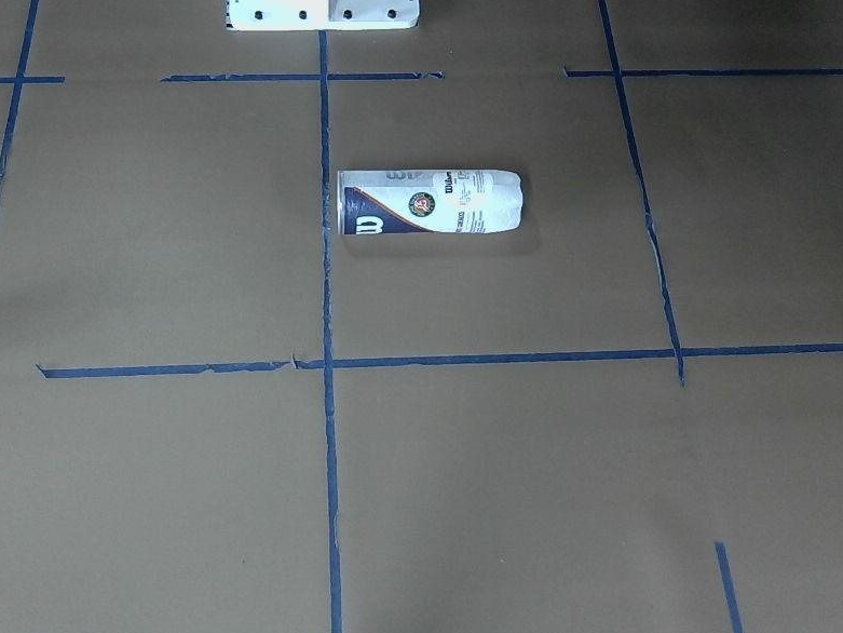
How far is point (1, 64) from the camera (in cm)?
97.3
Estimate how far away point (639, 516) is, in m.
0.780
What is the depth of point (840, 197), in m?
0.960
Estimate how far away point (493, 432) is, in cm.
81.0
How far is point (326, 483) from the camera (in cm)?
78.2
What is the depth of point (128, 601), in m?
0.728
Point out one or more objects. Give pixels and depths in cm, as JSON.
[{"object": "clear tennis ball can", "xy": [369, 202], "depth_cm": 84.3}]
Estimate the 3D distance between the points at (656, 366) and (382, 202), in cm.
36.3
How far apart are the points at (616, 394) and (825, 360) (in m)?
0.254
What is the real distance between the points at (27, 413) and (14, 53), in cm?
49.0
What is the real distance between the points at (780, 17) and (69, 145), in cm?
99.7
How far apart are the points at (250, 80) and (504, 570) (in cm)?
67.0
